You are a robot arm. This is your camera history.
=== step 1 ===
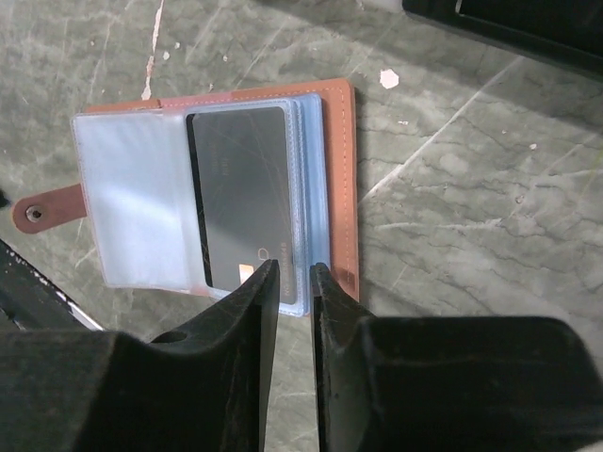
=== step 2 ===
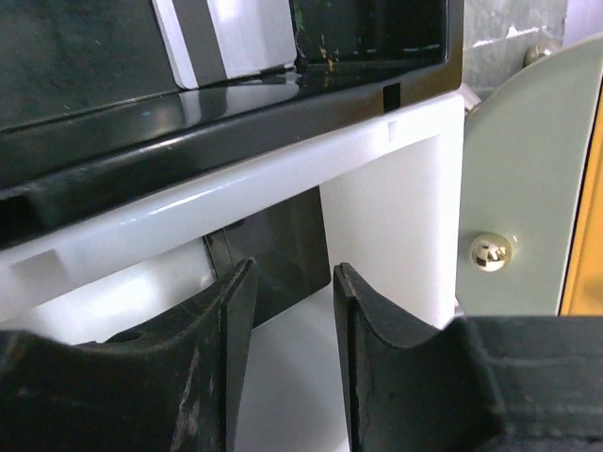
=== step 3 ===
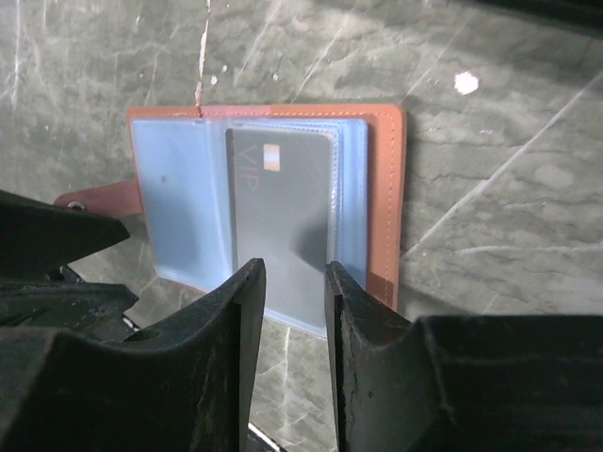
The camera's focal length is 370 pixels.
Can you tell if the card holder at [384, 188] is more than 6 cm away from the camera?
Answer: Yes.
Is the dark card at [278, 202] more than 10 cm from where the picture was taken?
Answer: Yes.
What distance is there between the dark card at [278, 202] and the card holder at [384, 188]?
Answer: 4.8 cm.
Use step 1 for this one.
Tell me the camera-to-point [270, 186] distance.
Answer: 15.8 cm.
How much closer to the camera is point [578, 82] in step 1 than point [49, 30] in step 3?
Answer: 11.8 cm.
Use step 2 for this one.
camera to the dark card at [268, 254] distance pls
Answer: 18.1 cm.
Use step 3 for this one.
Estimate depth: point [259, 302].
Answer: 15.6 cm.
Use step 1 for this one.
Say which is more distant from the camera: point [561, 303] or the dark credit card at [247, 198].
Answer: The dark credit card at [247, 198].
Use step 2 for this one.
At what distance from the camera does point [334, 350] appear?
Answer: 17.1 cm.
